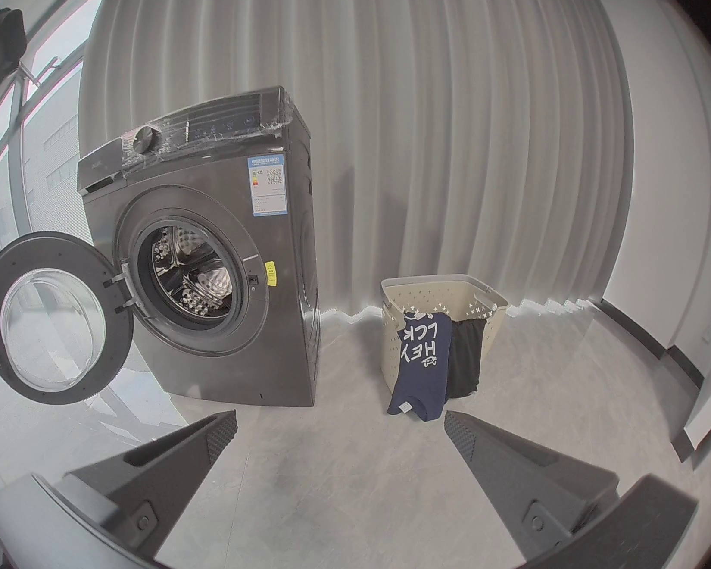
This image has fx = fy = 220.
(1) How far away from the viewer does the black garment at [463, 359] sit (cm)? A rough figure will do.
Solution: approximately 57 cm
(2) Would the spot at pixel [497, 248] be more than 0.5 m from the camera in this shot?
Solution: yes
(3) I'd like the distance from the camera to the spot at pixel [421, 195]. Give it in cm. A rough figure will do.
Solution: approximately 95 cm
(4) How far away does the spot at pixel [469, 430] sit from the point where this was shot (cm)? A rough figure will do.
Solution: approximately 8 cm
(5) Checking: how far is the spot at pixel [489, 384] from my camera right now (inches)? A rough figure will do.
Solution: approximately 30 in
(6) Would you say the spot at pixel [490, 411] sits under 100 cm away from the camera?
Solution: yes
